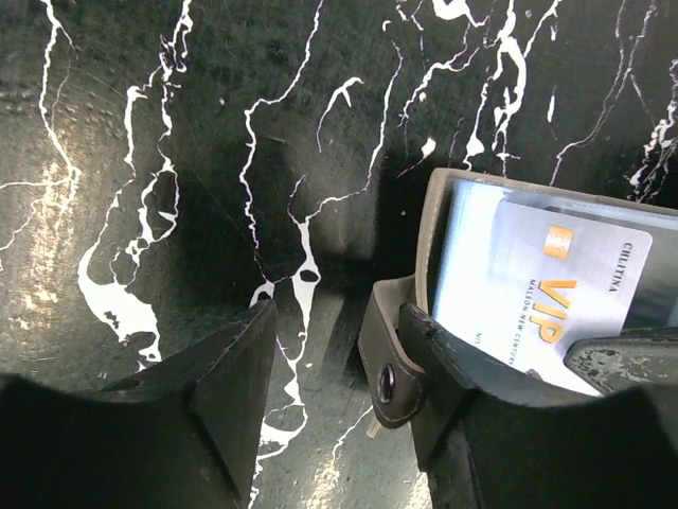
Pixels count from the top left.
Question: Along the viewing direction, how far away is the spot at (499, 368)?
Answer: It's 8.8 cm away.

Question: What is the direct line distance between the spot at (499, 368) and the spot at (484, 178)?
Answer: My estimate is 9.6 cm.

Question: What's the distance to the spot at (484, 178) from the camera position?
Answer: Its depth is about 16.3 cm.

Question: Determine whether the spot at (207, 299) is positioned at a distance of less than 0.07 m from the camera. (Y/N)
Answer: N

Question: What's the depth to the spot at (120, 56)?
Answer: It's about 11.5 cm away.

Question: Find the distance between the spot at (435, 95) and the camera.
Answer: About 15.1 cm from the camera.

